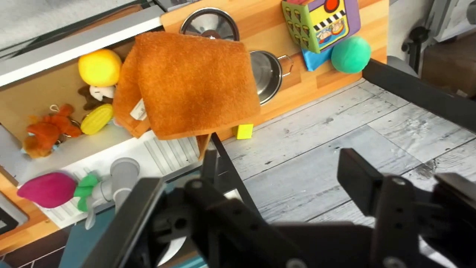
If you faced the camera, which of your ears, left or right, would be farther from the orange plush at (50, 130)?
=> Left.
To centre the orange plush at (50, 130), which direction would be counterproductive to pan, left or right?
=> Right.
